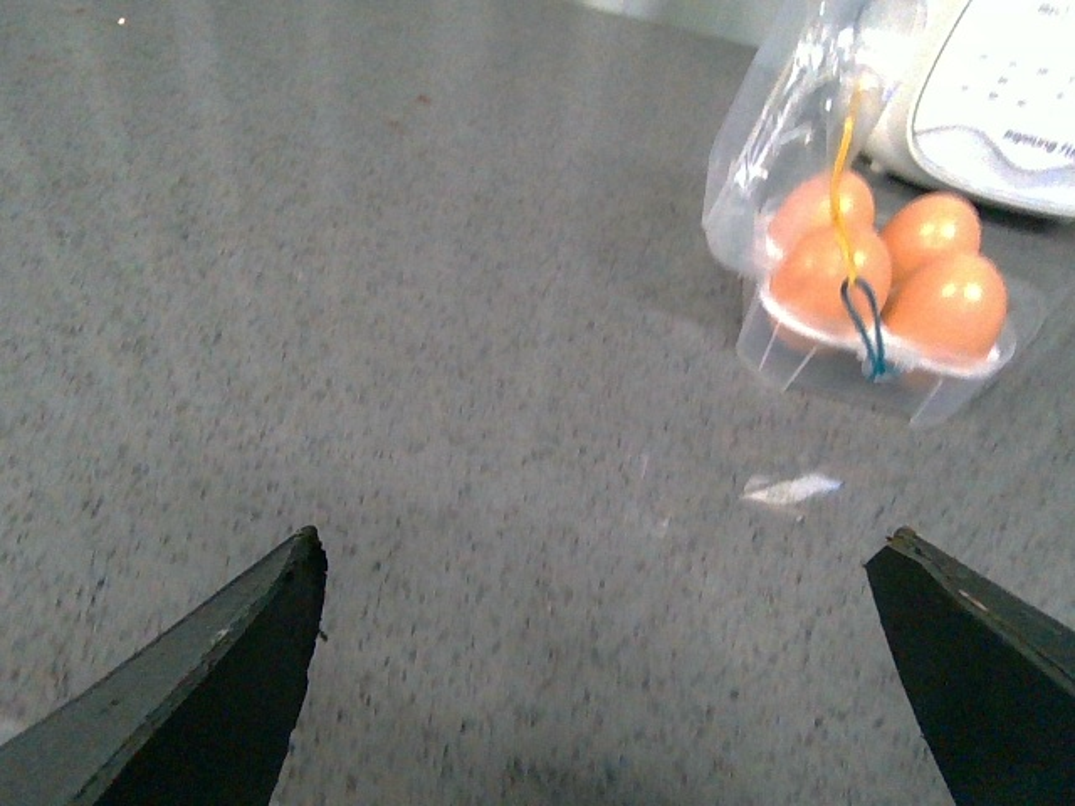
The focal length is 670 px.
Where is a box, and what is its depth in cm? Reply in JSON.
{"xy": [807, 356], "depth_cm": 26.0}
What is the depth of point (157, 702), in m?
0.065
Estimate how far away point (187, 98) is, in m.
0.383
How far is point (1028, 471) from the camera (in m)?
0.261
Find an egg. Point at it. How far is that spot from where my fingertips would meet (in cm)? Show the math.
Where the fingertips would meet: at (595, 554), depth: about 10.2 cm
Egg: at (949, 303), depth: about 24.4 cm
Forward = object depth - fingertip depth = 24.4 - 10.2 = 14.2 cm
Right of the fingertips: about 14.3 cm
Down from the fingertips: about -6.2 cm
Straight-line distance = sqrt(forward^2 + right^2 + down^2) = sqrt(14.2^2 + 14.3^2 + (-6.2)^2) = 21.1 cm
